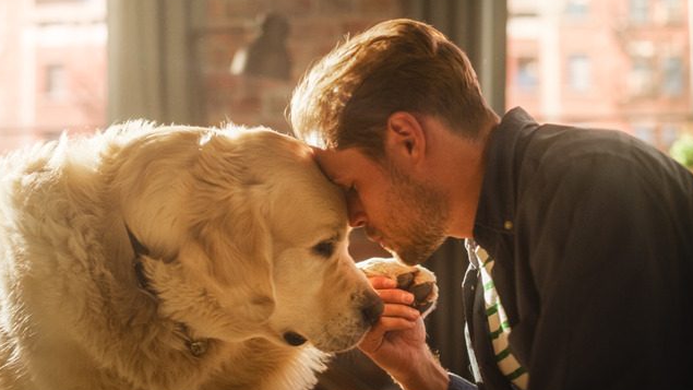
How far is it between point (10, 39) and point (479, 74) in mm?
2232

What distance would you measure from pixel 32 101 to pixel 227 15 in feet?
3.47

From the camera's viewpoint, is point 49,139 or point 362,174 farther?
point 49,139

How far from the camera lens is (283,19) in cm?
270

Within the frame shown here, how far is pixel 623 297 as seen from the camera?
2.69ft

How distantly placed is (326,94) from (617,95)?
7.17 feet

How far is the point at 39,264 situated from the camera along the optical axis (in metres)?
1.12

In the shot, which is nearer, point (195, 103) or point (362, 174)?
point (362, 174)

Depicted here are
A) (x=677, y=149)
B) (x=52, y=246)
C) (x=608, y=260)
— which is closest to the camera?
(x=608, y=260)

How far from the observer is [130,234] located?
116 centimetres

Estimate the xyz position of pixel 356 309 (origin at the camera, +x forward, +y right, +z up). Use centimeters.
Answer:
(131, 2, -23)

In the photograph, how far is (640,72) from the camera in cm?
301

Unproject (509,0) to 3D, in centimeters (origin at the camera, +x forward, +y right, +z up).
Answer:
(297, 75, 90)

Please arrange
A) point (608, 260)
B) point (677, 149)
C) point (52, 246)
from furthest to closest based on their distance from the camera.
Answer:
point (677, 149) > point (52, 246) > point (608, 260)

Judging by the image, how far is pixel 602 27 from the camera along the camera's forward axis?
9.89 feet

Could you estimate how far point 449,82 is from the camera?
1.22 metres

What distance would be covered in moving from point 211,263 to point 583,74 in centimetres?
241

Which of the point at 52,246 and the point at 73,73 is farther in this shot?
the point at 73,73

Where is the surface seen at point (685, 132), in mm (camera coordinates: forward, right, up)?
(3024, 1613, 296)

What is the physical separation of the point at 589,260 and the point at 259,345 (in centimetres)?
79

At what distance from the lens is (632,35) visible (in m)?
3.01

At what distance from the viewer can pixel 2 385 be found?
126cm

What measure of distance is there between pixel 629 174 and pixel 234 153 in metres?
0.71
